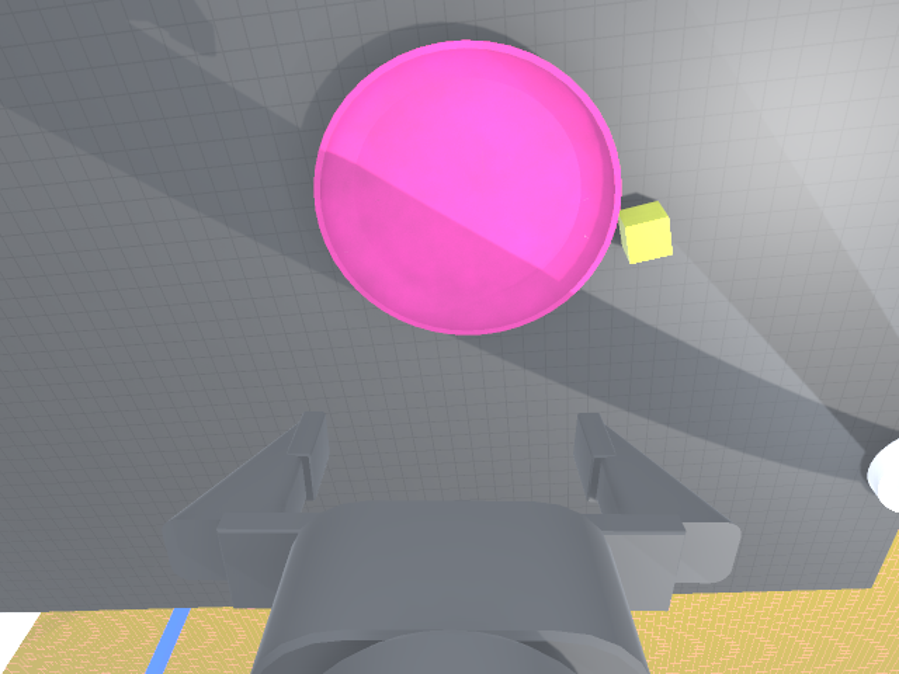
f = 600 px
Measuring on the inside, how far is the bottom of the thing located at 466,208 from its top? 1.7 centimeters
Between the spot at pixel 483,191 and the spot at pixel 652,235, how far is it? 11.2 centimeters
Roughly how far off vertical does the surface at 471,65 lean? 61°
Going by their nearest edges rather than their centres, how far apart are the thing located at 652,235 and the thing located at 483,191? 0.4 centimeters
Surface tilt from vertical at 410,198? 90°
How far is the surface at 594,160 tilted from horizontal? 33°
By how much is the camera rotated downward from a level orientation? 56°
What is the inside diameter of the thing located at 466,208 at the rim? 18.7 centimeters
